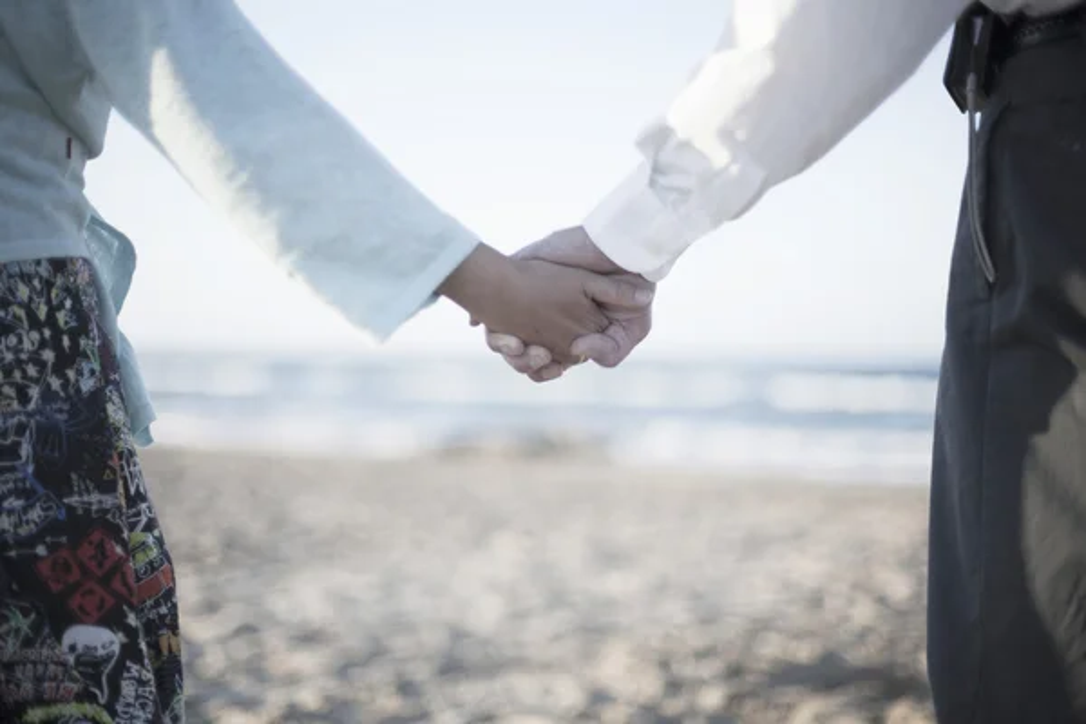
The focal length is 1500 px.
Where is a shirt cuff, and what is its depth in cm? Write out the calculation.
Pixel: (415, 292)
Edge pixels: (370, 330), (476, 239)
Span in pixels = sqrt((476 - 370)^2 + (330 - 239)^2) = 140 px
Real span: about 12.0 cm
Distance from the camera = focal length * real span / span in pixels = 1500 * 12.0 / 140 = 128.6 cm
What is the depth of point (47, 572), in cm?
113.9
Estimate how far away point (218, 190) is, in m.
1.242
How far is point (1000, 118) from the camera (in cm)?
122.0
